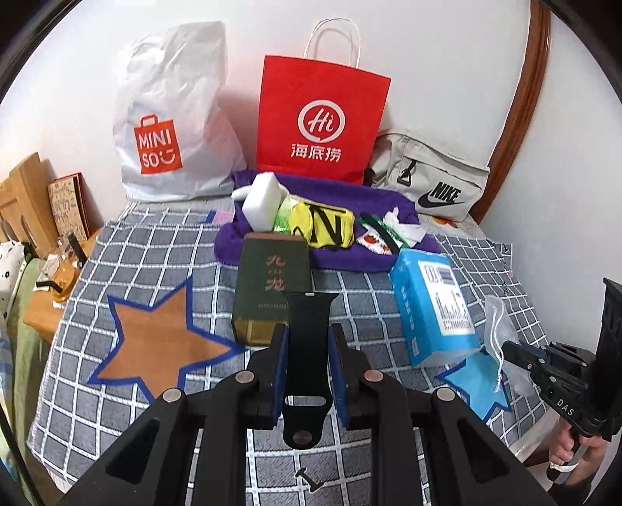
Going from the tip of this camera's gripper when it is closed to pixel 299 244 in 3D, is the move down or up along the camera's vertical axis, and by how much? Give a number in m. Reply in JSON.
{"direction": "up", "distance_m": 0.066}

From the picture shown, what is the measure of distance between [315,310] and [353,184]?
40.6cm

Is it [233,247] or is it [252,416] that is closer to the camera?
[252,416]

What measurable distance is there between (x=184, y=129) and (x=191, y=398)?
0.357m

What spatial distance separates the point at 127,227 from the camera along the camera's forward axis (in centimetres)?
32.6

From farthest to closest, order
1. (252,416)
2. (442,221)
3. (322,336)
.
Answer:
(442,221), (322,336), (252,416)

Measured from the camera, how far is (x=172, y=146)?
291 mm

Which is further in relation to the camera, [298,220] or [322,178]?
[322,178]

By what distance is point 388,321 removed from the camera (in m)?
0.304

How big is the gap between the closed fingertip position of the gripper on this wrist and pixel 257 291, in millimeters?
111

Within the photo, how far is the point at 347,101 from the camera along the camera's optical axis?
345mm

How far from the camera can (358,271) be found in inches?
13.99

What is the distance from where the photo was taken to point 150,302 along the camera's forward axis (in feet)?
0.840

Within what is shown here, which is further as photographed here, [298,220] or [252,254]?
[298,220]

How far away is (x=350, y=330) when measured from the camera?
287 millimetres

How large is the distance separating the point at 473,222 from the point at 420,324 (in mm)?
543

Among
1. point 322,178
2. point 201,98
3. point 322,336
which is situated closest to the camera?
point 322,336

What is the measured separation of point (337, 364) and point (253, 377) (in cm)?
3.4

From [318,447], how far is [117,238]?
1.361 ft

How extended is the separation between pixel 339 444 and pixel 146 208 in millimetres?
470

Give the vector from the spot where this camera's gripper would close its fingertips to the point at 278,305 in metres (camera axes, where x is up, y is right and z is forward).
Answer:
(0.002, -0.027, 0.092)

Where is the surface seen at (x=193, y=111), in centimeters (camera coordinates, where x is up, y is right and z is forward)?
(23.1, -16.6, 26.3)

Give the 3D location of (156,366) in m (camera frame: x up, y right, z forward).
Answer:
(-0.105, -0.165, 0.209)

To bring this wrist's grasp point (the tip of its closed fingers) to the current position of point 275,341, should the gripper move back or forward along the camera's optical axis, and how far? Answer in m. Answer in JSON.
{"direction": "back", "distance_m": 0.026}

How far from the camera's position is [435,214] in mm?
523

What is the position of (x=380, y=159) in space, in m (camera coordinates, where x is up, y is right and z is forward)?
(0.247, 0.164, 0.473)

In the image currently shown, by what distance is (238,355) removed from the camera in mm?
242
